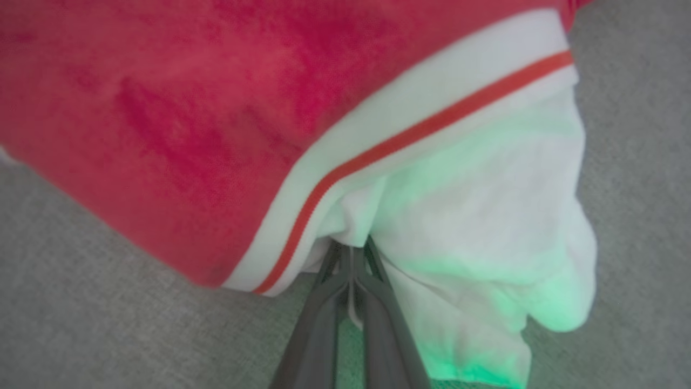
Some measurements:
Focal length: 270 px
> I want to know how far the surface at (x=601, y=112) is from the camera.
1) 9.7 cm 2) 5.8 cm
1)
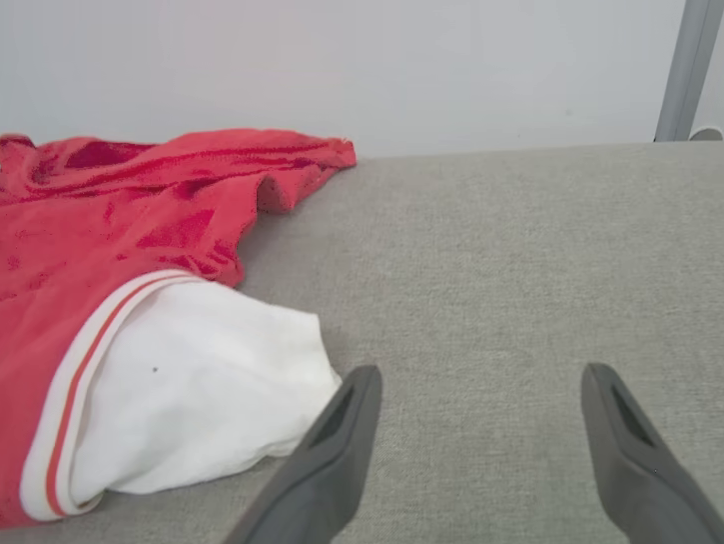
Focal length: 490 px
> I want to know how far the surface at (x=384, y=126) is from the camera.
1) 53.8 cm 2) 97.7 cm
1)
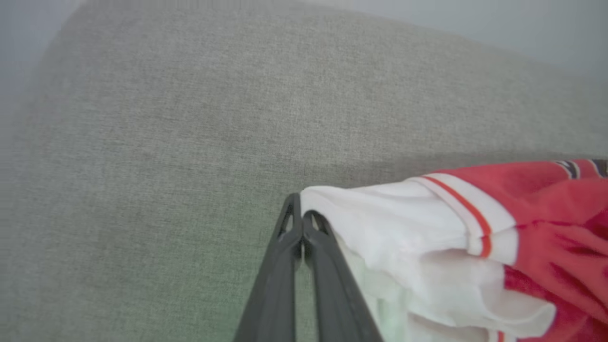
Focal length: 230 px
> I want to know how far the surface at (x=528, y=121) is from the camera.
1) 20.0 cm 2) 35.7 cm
1)
